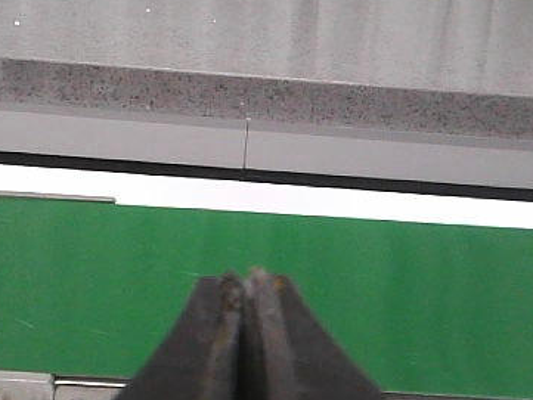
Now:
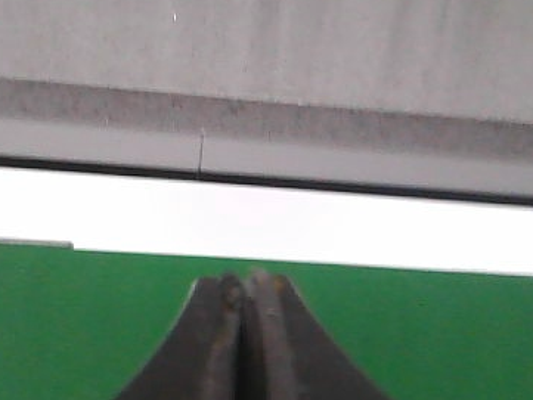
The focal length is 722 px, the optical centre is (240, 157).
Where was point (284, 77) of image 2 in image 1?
[331, 65]
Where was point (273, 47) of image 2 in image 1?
[317, 44]
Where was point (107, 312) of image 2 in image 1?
[153, 259]
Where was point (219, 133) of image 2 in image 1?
[264, 121]
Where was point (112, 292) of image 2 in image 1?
[159, 243]
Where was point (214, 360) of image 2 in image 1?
on the gripper
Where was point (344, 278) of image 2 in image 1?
[414, 235]
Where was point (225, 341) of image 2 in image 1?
on the gripper
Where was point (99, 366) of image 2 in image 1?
[146, 306]
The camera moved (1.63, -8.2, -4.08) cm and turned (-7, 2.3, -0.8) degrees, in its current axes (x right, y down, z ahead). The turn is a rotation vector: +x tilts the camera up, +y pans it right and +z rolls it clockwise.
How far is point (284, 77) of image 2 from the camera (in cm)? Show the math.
In image 1: (331, 65)
Lens distortion: small
Without the rotation = (331, 65) rotated by (7, -2.3, 0.8) degrees = (305, -25)
Disparity in y = -25 - 77 = -102 px
Pixels from centre = -25 - 157 = -182 px
Depth = (focal length · move down - pixels from centre · move ahead) / disparity = (722 · (-8.2) - (-182) · (-4.08)) / (-102) = (-5920.4 - 742.56) / (-102) = -6662.96 / (-102) = 65.3 cm
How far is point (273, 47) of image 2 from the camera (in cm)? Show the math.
In image 1: (317, 44)
Lens distortion: small
Without the rotation = (317, 44) rotated by (7, -2.3, 0.8) degrees = (292, -47)
Disparity in y = -47 - 47 = -94 px
Pixels from centre = -47 - 157 = -204 px
Depth = (focal length · move down - pixels from centre · move ahead) / disparity = (722 · (-8.2) - (-204) · (-4.08)) / (-94) = (-5920.4 - 832.32) / (-94) = -6752.72 / (-94) = 71.8 cm
